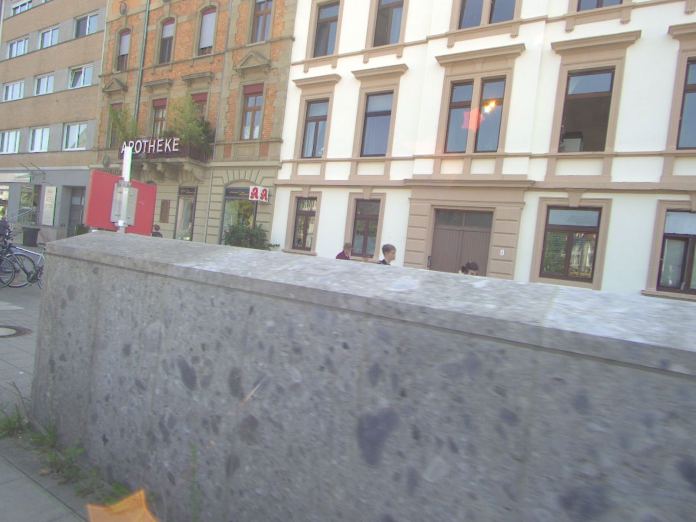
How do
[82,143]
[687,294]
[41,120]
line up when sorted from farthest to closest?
[41,120] → [82,143] → [687,294]

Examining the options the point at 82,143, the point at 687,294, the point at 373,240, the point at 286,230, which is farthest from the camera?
the point at 82,143

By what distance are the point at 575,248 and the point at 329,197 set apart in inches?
311

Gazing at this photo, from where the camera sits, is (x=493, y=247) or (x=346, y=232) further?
(x=346, y=232)

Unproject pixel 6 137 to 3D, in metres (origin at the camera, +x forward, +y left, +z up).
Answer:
(29.01, 22.98, 8.00)

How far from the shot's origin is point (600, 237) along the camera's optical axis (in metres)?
11.0

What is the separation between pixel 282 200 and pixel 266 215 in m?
0.82

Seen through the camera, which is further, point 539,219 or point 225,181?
point 225,181

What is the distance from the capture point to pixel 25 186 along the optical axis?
2756cm

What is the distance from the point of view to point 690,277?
33.3 ft

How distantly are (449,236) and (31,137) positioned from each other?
28.0 m

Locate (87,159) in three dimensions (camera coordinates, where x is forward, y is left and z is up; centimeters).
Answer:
(2348, 1419, 532)

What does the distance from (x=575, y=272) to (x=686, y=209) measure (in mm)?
2718

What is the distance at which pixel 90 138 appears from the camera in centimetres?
2349

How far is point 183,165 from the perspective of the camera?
61.3ft

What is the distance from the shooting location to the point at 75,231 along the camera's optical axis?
2461cm

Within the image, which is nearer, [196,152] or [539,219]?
[539,219]

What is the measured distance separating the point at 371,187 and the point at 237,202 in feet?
22.2

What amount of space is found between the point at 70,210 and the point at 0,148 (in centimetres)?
1002

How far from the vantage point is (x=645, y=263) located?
10.5 meters

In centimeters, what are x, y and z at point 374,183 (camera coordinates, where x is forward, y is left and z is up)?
(1414, -86, 244)

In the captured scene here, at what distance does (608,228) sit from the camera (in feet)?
35.7

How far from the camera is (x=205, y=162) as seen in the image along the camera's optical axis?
18.5 m
